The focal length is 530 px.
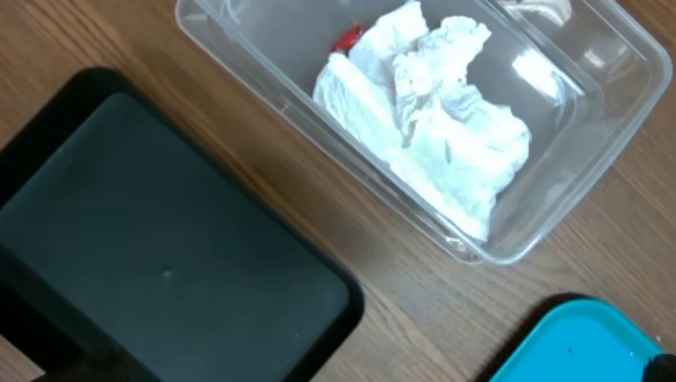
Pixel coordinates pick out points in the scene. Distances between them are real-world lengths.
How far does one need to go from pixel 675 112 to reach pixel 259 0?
14.47 inches

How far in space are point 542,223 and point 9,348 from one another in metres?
0.397

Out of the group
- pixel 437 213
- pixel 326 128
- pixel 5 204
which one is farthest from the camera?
pixel 5 204

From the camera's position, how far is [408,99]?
366 mm

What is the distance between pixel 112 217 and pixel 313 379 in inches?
7.84

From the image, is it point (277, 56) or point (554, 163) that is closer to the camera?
point (554, 163)

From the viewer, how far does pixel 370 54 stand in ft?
1.263

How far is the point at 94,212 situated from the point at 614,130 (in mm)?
384

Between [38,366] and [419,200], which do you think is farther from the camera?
[38,366]

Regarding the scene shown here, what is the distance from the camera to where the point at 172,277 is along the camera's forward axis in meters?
0.423

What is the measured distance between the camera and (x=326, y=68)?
14.21 inches

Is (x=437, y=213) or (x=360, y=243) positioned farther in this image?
(x=360, y=243)

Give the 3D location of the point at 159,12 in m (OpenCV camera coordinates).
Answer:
(-0.141, -0.142, 0.436)

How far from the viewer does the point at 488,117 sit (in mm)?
380

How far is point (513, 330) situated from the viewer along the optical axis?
424 mm

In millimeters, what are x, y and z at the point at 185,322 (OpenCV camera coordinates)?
(-116, 100, 422)

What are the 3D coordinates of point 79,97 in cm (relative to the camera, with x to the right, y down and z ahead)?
(-19.7, -7.2, 42.6)

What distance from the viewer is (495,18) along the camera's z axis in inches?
17.13

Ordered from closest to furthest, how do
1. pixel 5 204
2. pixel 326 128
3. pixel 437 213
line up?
pixel 437 213 → pixel 326 128 → pixel 5 204

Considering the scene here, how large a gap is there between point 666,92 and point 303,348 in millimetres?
377

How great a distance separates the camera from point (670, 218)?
0.431 metres

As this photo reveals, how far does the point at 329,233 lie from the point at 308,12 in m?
0.181

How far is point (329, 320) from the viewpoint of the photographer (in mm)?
421
